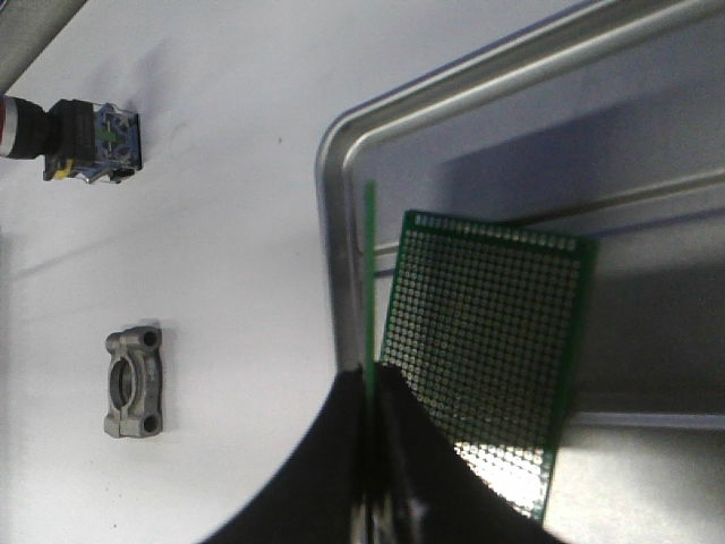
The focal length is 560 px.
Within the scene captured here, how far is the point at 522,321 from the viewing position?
5.84 inches

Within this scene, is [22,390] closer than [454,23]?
No

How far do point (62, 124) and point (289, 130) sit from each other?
130 millimetres

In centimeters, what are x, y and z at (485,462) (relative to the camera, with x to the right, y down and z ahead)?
(3.5, 5.6, 15.3)

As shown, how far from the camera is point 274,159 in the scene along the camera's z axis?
0.23 metres

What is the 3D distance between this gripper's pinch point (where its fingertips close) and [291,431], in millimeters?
105

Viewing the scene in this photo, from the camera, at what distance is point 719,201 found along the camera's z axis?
0.12 meters

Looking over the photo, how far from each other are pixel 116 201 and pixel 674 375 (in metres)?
0.29

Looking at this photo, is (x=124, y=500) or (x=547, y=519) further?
(x=124, y=500)

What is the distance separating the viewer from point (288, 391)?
8.45 inches

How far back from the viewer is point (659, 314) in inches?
5.03

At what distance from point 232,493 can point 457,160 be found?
165 mm

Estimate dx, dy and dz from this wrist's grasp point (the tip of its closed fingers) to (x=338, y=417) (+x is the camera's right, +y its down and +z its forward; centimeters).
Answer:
(-0.6, -0.6, -2.4)

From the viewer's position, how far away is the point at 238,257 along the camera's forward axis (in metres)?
0.24

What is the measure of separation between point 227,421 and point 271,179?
4.11 inches

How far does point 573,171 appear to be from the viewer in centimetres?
14.3

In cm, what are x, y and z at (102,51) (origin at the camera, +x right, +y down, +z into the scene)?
(-15.6, -12.6, 34.3)

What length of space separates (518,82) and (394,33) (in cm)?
5.4

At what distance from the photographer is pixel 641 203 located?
13.2 cm

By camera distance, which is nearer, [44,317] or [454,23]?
[454,23]

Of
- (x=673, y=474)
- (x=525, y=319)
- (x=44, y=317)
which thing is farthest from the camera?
(x=44, y=317)

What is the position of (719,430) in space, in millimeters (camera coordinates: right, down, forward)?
(76, 36, 119)

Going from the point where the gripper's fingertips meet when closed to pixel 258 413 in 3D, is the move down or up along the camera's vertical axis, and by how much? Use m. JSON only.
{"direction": "down", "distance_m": 0.030}

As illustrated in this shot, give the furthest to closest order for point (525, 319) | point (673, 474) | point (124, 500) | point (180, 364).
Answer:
1. point (124, 500)
2. point (180, 364)
3. point (525, 319)
4. point (673, 474)

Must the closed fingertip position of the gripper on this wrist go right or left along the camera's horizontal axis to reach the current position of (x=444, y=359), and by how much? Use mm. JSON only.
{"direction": "right", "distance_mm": 22}

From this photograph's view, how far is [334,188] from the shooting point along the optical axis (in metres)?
0.20

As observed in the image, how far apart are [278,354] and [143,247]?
12.1 centimetres
